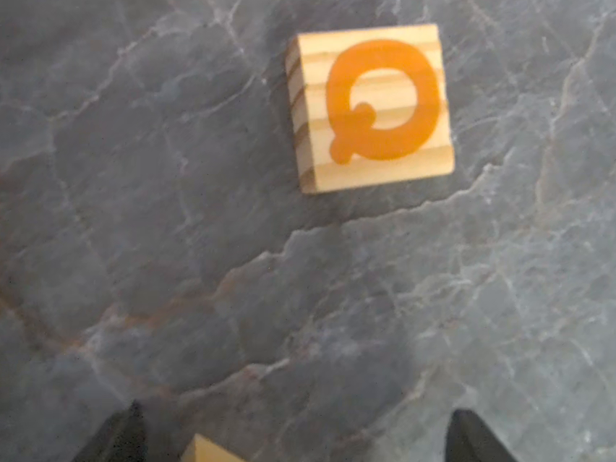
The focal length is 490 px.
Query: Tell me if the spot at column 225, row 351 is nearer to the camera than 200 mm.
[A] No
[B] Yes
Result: B
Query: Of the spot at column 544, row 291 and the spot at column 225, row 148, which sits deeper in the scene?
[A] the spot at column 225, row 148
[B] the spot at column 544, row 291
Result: B
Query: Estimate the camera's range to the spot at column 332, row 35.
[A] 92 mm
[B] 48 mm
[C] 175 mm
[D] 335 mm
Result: A
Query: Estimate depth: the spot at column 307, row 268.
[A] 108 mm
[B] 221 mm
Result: A
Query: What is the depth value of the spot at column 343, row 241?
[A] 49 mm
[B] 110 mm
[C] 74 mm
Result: B
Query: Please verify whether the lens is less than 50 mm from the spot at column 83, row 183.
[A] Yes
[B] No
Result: B
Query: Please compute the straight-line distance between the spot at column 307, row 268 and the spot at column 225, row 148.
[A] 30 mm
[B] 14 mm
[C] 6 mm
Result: A
